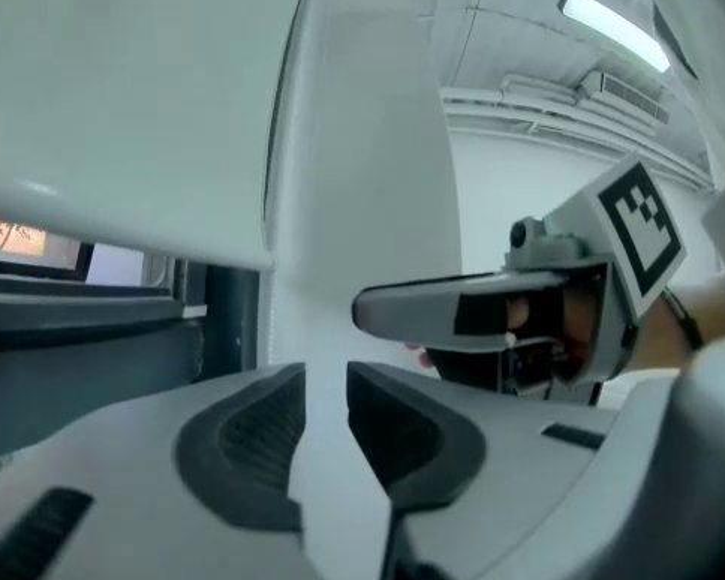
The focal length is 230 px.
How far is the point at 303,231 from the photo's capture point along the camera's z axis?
0.249 m

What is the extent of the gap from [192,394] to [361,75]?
38.8 centimetres

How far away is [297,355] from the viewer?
253 millimetres

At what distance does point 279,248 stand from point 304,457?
0.884 feet

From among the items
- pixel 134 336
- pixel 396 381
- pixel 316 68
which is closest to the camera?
pixel 396 381

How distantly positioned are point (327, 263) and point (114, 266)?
1.052 ft

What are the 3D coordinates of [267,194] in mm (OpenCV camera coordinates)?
(-117, -118, 246)

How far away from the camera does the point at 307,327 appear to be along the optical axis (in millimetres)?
252

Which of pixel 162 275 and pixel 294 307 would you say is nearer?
pixel 162 275

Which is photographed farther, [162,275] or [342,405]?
[342,405]

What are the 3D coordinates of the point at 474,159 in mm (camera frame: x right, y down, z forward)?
(1039, -1119, 1753)

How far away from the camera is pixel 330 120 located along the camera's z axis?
242 mm

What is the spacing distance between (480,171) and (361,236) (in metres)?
2.078

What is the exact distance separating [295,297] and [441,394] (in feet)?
0.657

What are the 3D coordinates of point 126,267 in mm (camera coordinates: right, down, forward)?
(-332, -19, 218)

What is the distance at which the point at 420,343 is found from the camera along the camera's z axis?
0.396 ft

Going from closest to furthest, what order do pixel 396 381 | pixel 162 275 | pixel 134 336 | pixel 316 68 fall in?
pixel 396 381, pixel 134 336, pixel 162 275, pixel 316 68

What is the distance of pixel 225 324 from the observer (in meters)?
0.215

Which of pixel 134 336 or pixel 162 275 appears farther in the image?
pixel 162 275

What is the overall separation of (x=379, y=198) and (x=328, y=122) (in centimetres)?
12.9

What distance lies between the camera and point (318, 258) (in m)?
0.249

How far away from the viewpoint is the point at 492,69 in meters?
1.247

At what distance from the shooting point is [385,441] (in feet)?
0.299
